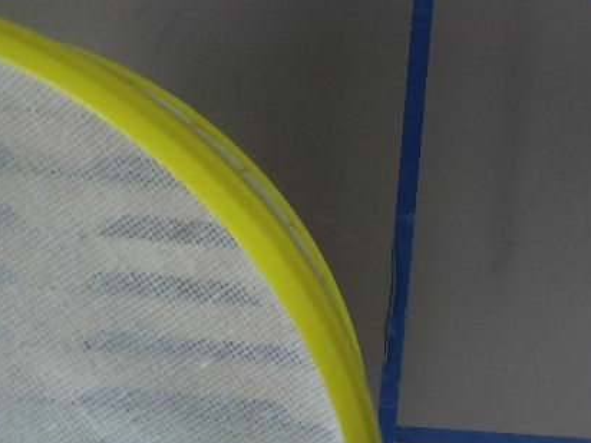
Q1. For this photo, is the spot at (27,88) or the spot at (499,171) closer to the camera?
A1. The spot at (27,88)

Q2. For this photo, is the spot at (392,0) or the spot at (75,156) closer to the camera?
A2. The spot at (75,156)

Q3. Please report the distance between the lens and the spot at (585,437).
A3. 34.9 cm

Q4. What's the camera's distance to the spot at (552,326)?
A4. 34.4 cm

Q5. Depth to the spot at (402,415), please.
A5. 35.1 cm

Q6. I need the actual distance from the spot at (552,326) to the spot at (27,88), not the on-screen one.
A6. 28.8 cm

